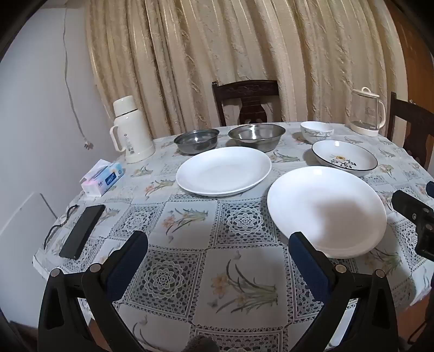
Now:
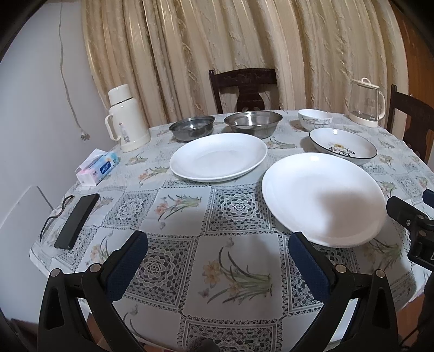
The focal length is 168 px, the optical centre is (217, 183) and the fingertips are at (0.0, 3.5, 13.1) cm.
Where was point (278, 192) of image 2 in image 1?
[282, 206]
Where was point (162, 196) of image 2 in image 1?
[169, 209]
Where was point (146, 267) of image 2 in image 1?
[155, 279]
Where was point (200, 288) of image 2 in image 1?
[209, 299]
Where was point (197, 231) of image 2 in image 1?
[205, 244]
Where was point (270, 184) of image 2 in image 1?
[275, 198]
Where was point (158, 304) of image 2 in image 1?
[168, 314]
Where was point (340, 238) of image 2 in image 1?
[342, 249]
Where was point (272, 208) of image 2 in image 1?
[277, 222]
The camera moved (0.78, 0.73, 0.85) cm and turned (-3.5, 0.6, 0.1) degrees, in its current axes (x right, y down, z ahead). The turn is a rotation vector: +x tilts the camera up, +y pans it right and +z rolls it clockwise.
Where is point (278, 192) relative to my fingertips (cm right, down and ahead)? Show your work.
In image 1: (282, 206)
Lens distortion: small
Corrected for the turn = (282, 206) rotated by (3.5, -0.6, -0.1) degrees = (280, 195)
Disparity in y = 195 - 192 = 3 px, too small to triangulate
Estimated depth: about 23.1 cm
Right of the camera: about 8.8 cm
Down from the camera: about 1.2 cm
Offset = (right, down, depth) - fingertips = (8.8, 1.2, 23.1) - (0.0, 3.5, 13.1) = (8.8, -2.3, 10.0) cm
Between the fingers? no
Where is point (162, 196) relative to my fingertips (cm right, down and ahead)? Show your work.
In image 1: (169, 209)
Lens distortion: small
Corrected for the turn = (169, 209) rotated by (3.5, -0.6, -0.1) degrees = (167, 199)
Disparity in x = 167 - 162 = 5 px, too small to triangulate
Estimated depth: about 29.6 cm
Right of the camera: about -10.1 cm
Down from the camera: about 2.3 cm
Offset = (right, down, depth) - fingertips = (-10.1, 2.3, 29.6) - (0.0, 3.5, 13.1) = (-10.1, -1.2, 16.5) cm
Between the fingers? no
